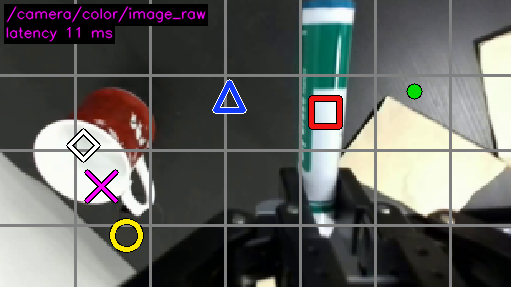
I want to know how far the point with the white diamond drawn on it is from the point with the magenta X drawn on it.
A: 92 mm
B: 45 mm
B
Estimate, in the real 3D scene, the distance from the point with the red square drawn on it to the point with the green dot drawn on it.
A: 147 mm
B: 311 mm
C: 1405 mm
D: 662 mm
B
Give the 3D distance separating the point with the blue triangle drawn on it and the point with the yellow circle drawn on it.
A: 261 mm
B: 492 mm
A
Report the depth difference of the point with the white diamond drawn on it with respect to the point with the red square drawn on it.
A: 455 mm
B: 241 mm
B
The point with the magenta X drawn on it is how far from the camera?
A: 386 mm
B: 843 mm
A
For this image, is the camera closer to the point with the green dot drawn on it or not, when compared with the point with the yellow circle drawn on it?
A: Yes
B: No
A
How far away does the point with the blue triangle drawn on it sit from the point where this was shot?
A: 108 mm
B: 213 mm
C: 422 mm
C
